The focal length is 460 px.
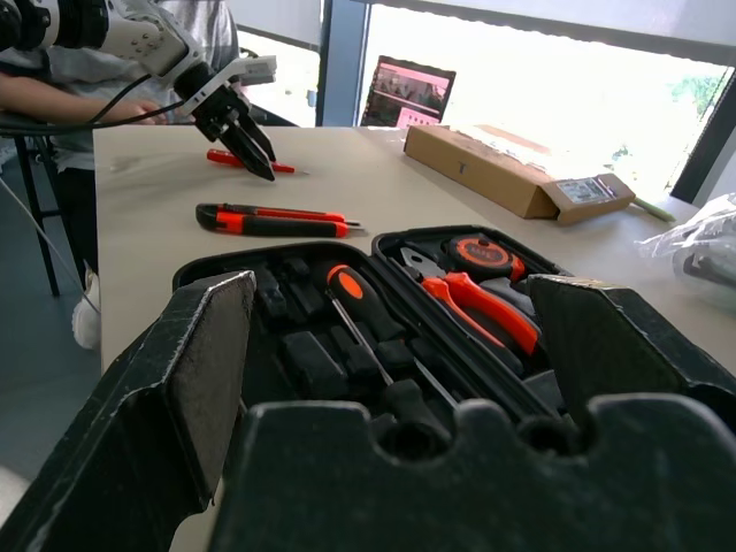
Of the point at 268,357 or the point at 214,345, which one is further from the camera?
the point at 268,357

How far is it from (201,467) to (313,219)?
1.215 feet

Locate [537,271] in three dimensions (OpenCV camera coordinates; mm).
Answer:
(147, -3, 375)

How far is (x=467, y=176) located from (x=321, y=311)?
1.265 feet

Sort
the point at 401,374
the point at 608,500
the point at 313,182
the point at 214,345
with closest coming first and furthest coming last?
the point at 608,500
the point at 214,345
the point at 401,374
the point at 313,182

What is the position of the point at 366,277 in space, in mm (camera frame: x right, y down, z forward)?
(4, 1, 332)

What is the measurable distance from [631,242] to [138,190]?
0.55 m

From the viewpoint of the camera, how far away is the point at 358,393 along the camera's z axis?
0.782ft

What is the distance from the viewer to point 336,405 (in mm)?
54

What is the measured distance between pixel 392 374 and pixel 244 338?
0.16 metres

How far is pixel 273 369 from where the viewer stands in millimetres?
254

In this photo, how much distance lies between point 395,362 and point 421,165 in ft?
1.61

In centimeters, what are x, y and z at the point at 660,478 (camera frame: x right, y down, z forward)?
(3.0, 2.0, 4.4)

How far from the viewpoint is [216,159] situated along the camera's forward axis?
552 millimetres

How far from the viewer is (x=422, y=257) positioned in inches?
14.35

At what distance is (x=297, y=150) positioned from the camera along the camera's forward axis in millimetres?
659

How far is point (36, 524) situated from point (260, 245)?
355 millimetres

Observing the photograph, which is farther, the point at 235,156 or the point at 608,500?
the point at 235,156

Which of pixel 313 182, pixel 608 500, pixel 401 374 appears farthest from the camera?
pixel 313 182

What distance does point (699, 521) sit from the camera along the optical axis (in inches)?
1.60

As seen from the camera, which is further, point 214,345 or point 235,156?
point 235,156

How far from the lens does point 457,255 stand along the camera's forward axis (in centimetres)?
36.3

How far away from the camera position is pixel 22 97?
2.822ft
